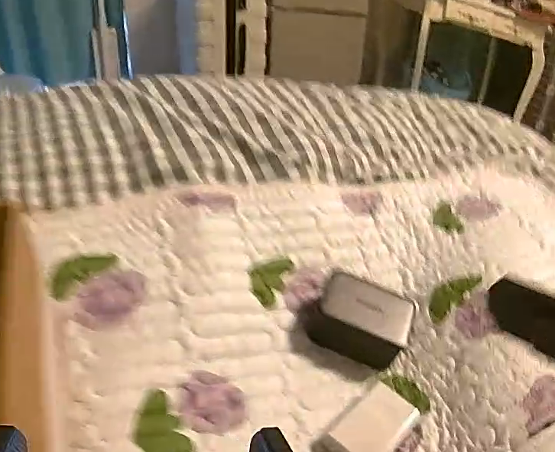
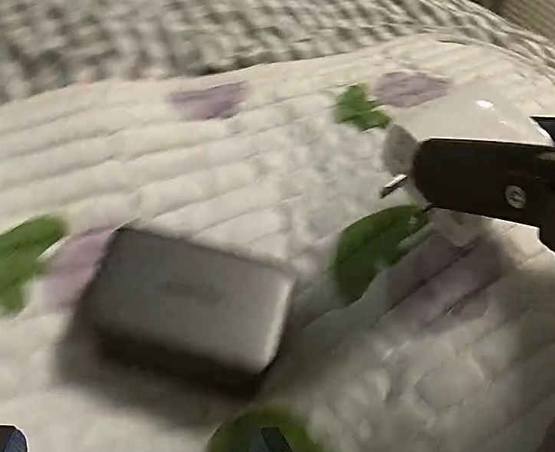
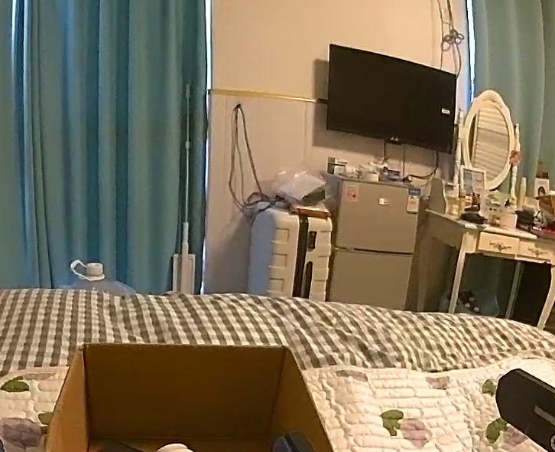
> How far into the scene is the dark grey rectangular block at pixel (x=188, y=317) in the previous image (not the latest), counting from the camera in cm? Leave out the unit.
14.6
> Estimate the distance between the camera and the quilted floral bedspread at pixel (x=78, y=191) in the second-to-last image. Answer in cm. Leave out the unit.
18.9
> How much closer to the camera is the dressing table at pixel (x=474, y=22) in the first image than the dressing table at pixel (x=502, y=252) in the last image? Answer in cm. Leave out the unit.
36.5
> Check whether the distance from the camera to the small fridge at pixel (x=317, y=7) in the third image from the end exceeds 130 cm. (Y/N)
Y
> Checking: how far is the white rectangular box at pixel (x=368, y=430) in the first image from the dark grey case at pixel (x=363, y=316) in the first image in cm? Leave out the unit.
7.4
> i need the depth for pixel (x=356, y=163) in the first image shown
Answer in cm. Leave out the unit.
46.2
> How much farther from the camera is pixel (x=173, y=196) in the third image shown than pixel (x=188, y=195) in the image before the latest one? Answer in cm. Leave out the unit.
211.5
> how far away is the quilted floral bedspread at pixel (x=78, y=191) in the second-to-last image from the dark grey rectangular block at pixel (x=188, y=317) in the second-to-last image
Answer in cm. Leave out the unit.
8.4
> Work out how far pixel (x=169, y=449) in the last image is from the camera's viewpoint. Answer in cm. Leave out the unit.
34.2
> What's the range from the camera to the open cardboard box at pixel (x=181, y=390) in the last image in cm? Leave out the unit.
39.2
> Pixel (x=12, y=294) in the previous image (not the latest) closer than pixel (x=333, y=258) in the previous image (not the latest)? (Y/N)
Y
